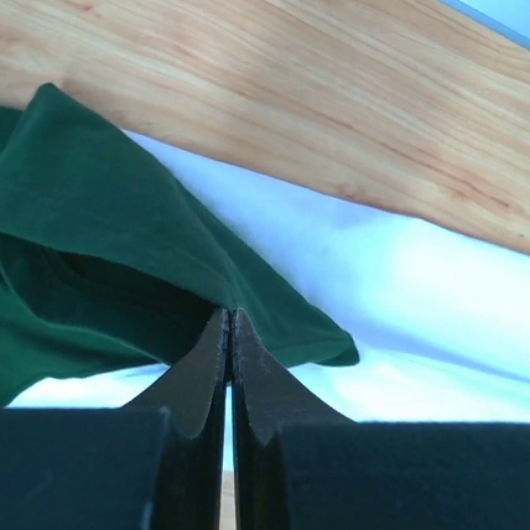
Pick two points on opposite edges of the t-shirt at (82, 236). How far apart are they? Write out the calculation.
Real size ≈ 16.2 cm
Endpoints: (64, 93), (100, 372)
Size in pixels = sqrt((100 - 64)^2 + (372 - 93)^2) = 281 px
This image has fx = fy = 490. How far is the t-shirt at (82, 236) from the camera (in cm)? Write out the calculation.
Depth = focal length * real size / size in pixels = 490 * 16.2 / 281 = 28.2 cm
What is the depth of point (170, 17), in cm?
28.1
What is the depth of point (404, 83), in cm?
30.5
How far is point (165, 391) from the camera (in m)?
0.09
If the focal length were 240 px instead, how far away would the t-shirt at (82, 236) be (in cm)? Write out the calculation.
Depth = focal length * real size / size in pixels = 240 * 16.2 / 281 = 13.8 cm
